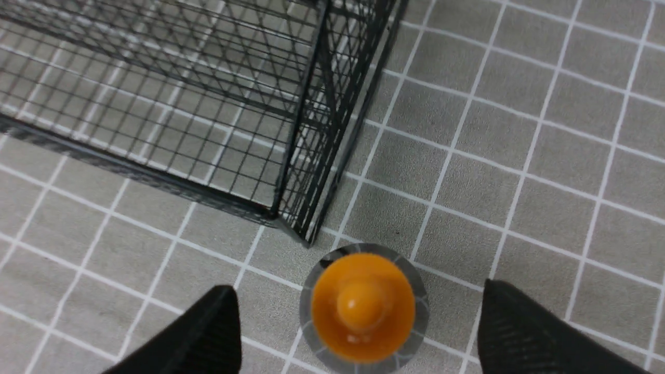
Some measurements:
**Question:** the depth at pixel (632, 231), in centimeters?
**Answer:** 29.3 cm.

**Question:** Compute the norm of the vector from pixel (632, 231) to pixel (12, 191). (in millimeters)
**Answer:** 400 mm.

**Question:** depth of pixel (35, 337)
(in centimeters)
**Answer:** 28.8 cm.

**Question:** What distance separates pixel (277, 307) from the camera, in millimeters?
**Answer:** 288 mm.

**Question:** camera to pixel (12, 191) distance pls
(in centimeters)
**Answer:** 31.5 cm.

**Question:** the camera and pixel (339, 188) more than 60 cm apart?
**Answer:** No.

